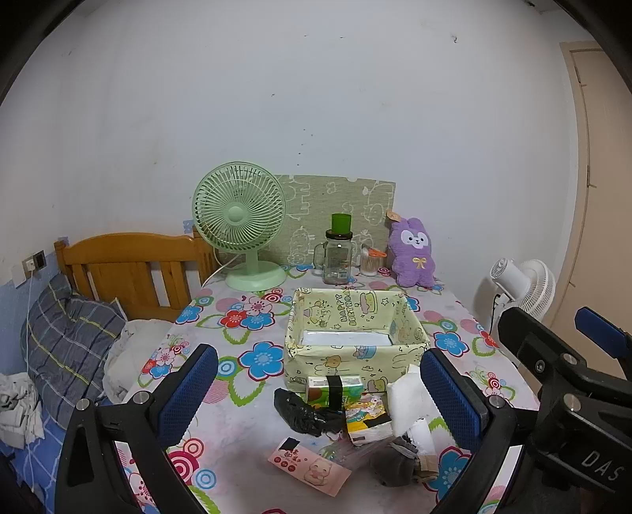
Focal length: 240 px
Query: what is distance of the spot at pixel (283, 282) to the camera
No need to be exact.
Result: Around 67 cm.
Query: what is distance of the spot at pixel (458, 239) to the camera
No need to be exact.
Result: Around 78 cm.
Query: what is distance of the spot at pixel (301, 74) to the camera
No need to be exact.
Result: Around 54 cm.
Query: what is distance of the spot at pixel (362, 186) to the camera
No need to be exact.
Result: Around 70 cm.
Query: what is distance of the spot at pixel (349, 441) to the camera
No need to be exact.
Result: Around 24 cm.
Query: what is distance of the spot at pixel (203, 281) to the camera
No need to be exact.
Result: Around 75 cm.
